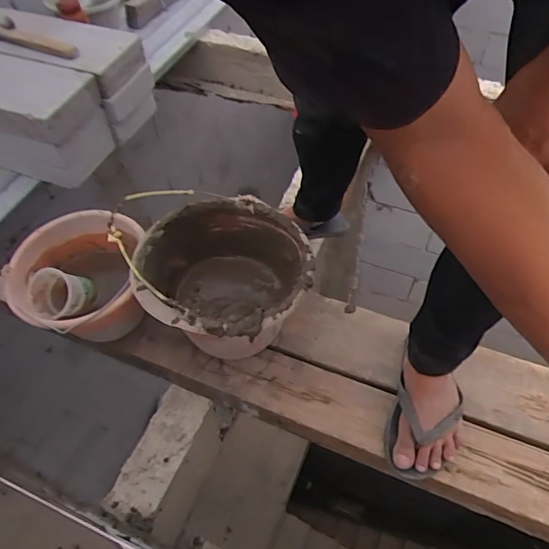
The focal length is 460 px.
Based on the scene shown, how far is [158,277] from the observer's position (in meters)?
0.82

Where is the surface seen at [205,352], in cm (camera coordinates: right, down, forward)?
(-13.5, 15.1, 88.0)

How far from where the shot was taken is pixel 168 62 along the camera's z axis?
176.3 centimetres

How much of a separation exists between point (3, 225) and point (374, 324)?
4.028ft

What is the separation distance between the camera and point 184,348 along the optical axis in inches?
34.71

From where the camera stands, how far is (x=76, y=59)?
3.857 ft

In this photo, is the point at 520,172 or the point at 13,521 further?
the point at 13,521

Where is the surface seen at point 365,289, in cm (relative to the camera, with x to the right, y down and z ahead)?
(47.9, 7.9, 243.0)

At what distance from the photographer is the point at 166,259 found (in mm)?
836

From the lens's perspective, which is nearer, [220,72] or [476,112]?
[476,112]

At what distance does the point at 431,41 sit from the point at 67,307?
2.337ft

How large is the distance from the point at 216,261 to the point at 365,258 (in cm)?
161.0

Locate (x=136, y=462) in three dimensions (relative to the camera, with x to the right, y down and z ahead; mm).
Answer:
(-255, 348, 831)

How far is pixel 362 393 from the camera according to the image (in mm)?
806

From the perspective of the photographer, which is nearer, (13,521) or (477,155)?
(477,155)

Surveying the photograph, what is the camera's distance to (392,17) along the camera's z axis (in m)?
0.25

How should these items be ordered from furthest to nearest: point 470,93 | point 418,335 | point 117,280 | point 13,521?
point 117,280 > point 418,335 > point 13,521 > point 470,93

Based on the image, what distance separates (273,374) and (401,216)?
1474 millimetres

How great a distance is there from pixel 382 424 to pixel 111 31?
1239 mm

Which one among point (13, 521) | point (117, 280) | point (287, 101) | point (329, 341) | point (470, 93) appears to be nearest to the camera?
point (470, 93)

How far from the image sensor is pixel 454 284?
2.264ft

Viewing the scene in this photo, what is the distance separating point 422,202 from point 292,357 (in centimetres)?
56.2

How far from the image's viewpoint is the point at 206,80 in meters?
1.81
